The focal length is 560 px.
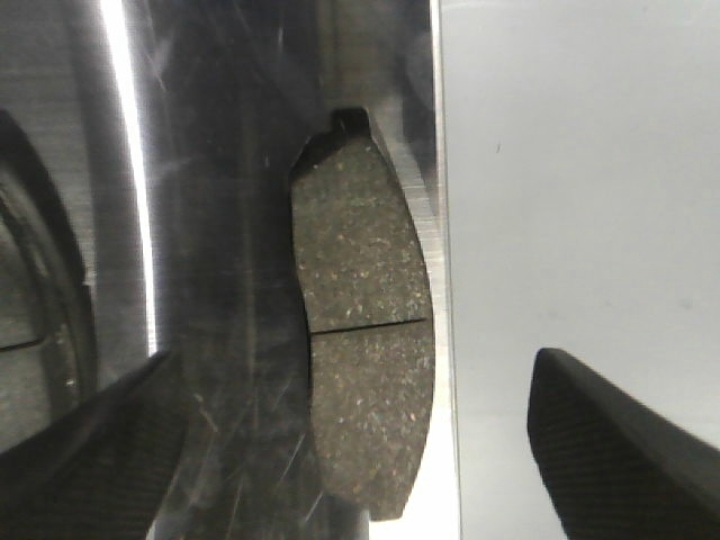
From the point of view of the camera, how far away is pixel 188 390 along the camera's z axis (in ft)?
0.506

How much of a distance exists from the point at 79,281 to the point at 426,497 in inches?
4.46

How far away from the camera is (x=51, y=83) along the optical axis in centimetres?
14.4

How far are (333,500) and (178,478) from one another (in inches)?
1.75

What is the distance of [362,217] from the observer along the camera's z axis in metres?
0.141

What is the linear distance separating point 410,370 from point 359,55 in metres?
0.083

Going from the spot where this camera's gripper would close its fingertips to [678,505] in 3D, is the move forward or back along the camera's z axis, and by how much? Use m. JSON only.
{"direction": "back", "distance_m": 0.049}

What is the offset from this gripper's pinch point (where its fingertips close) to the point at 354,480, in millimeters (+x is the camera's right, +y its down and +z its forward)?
(-1, 31, 28)

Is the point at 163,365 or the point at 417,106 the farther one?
the point at 417,106

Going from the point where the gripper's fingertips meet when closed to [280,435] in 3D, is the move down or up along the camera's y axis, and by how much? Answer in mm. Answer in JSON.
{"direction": "down", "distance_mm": 22}

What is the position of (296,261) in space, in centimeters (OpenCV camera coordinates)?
(-1.6, 0.2, 14.2)

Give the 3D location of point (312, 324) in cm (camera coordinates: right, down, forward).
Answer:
(-1.2, 1.9, 14.2)

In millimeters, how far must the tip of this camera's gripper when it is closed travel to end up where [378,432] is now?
32

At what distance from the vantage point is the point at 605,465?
0.091 m

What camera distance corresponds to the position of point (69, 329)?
0.484 ft

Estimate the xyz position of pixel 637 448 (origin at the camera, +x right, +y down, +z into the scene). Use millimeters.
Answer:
(40, 29, 82)

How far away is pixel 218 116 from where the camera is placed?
0.479 feet

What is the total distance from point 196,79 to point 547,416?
11.6 cm

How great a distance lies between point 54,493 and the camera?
0.070 metres

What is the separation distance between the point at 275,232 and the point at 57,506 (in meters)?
0.089

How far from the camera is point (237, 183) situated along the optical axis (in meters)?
0.149

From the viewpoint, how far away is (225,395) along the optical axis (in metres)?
0.156

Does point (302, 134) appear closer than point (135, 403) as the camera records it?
No

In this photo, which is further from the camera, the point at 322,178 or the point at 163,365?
the point at 322,178

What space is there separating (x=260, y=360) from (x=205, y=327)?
0.058 feet
